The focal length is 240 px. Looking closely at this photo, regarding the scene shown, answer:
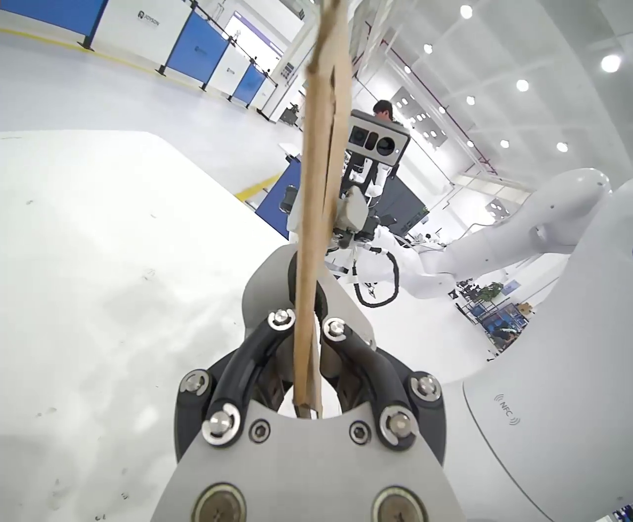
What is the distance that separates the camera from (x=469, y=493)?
25.8 cm

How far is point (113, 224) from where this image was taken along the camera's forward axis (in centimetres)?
33.9

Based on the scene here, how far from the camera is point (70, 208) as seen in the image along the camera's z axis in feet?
1.005

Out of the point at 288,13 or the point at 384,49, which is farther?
the point at 384,49

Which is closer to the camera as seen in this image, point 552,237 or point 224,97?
point 552,237

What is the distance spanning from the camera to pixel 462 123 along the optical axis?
5.894 meters

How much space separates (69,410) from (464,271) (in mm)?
559

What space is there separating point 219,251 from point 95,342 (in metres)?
0.262

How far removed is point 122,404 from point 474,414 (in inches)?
15.97

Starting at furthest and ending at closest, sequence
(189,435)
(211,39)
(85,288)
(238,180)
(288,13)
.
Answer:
(288,13) → (211,39) → (238,180) → (85,288) → (189,435)

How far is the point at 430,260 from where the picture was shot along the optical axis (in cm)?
44.0

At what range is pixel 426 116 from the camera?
6112 mm

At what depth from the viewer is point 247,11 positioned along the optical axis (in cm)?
481.9

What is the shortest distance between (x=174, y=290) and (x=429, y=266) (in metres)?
0.431

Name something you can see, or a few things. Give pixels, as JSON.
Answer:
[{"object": "cardboard", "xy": [317, 196]}]

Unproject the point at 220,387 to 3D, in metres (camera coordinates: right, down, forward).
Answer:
(-0.026, 0.035, 0.068)

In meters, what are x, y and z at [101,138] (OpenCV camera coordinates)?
(-0.416, -0.261, 0.445)

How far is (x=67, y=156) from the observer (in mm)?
357
